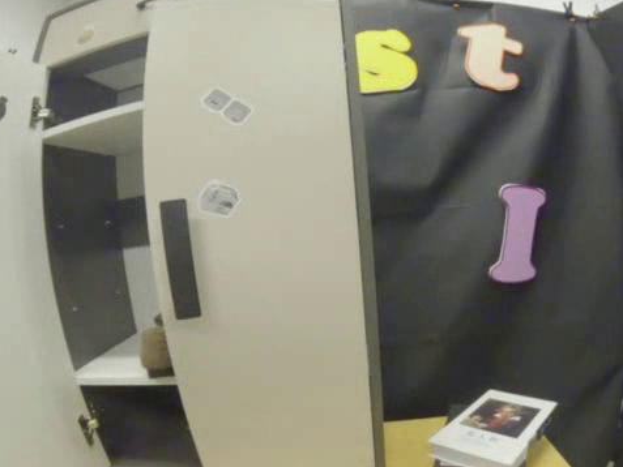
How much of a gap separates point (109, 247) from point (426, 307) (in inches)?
31.92

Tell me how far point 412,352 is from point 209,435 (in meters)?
0.738

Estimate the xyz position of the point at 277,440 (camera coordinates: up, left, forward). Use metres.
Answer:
(-0.311, 0.052, 0.498)

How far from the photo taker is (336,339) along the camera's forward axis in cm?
52.3

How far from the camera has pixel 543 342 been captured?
3.345ft

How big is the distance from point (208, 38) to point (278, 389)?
53.4cm

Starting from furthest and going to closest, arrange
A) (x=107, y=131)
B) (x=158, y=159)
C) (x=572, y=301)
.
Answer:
1. (x=572, y=301)
2. (x=107, y=131)
3. (x=158, y=159)

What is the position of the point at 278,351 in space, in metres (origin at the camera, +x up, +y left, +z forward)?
(-0.166, 0.043, 0.505)

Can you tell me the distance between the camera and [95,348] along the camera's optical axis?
26.14 inches

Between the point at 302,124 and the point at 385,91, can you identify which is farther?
the point at 385,91

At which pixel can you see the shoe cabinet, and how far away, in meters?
(197, 236), 0.485 meters

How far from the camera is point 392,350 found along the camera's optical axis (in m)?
1.082

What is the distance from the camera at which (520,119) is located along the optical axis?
1.056 metres

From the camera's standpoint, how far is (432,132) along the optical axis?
110.0 cm

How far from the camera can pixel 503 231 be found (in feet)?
3.468

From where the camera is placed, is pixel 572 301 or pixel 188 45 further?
pixel 572 301

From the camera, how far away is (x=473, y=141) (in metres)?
1.079

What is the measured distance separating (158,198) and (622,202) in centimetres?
114.7
